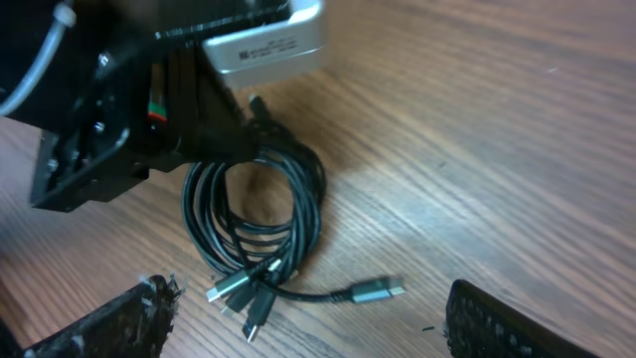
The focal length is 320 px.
Operator: How far from the surface at (152, 246) is the surface at (148, 323)?
Robot: about 23.2 cm
Operator: The surface at (136, 247) vs the surface at (211, 253): is the first one farther from the camera? True or false?
Robot: true
Operator: How far is the surface at (148, 323) from me, looking through this camera?
Robot: about 8.0 cm
Operator: Give me the depth of the surface at (152, 246).
Robot: about 28.6 cm
Operator: depth of the surface at (533, 18)
Robot: about 24.9 cm
Operator: What's the range from the camera to the surface at (139, 235)?
Robot: about 29.1 cm
Operator: For this image, determine the depth of the surface at (283, 252).
Robot: about 21.6 cm
